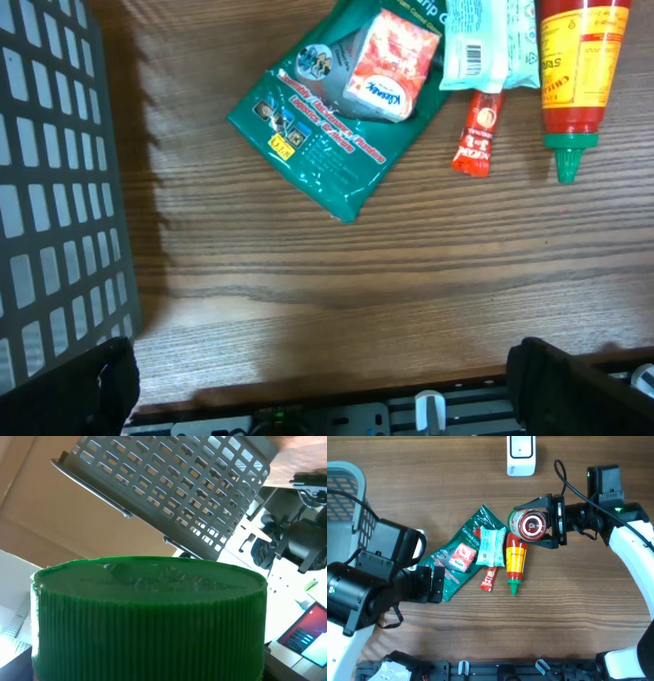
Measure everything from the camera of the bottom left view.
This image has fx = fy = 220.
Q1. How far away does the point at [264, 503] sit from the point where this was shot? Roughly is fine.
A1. ~241 cm

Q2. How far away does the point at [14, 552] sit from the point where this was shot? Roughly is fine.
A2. ~82 cm

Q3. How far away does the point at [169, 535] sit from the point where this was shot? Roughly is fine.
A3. ~45 cm

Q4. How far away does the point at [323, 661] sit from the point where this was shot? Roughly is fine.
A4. ~149 cm

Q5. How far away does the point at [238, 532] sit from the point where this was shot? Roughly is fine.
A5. ~236 cm

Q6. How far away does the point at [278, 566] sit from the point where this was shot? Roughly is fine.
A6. ~43 cm

